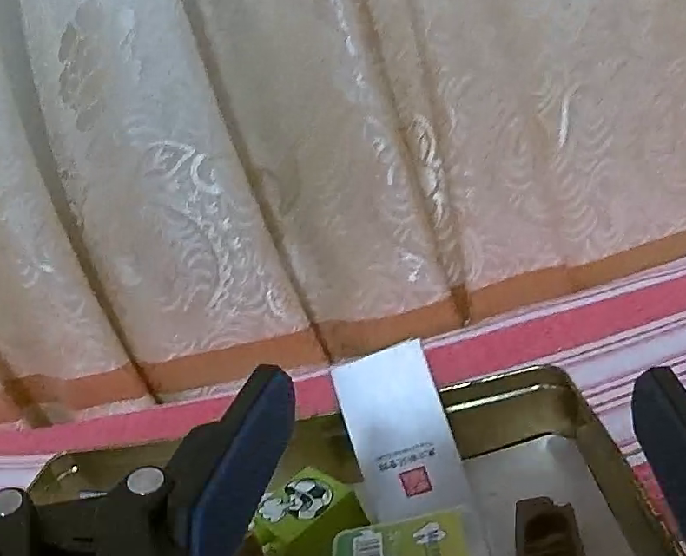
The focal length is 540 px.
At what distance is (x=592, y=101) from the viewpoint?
0.331 meters

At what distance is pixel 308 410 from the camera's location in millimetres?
354

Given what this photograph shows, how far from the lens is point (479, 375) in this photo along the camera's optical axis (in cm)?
33.4

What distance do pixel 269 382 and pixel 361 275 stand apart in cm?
28.5

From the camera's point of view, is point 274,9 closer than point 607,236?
Yes

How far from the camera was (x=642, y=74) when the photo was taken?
1.046ft

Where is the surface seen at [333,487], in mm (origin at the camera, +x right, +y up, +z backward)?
(-7, -89, -217)

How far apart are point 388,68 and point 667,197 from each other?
0.795ft

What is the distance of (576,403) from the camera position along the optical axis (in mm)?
206

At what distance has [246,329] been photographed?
1.313 ft

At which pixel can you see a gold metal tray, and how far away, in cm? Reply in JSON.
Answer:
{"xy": [594, 434], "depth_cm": 19.0}

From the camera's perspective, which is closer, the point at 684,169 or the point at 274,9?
the point at 274,9

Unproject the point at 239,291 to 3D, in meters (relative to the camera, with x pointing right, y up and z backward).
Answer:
(-0.077, -0.011, -0.388)

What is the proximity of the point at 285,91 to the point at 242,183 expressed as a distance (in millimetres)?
68

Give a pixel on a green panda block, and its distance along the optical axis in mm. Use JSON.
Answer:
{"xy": [302, 509], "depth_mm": 210}

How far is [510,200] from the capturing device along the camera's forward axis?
355 millimetres

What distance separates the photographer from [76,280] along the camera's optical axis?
0.385m

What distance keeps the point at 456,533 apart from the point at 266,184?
10.98 inches

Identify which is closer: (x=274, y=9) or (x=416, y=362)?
(x=416, y=362)
